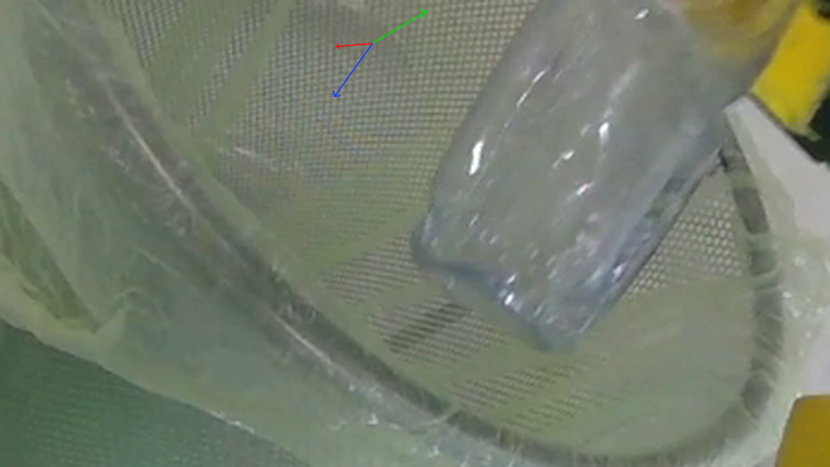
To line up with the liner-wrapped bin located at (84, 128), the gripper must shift left.
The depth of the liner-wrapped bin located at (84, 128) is 16.0 centimetres.
